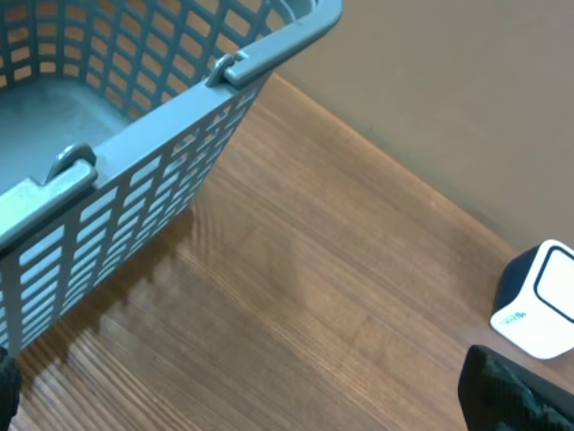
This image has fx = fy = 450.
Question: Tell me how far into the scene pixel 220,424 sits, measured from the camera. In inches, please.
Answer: 15.3

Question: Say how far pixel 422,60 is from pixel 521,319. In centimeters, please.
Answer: 36.0

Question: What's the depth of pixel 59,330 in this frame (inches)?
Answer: 14.7

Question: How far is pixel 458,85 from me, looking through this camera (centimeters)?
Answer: 63.4

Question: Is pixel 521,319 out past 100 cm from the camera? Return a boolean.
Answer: False

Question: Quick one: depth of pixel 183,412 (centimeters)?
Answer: 38.2

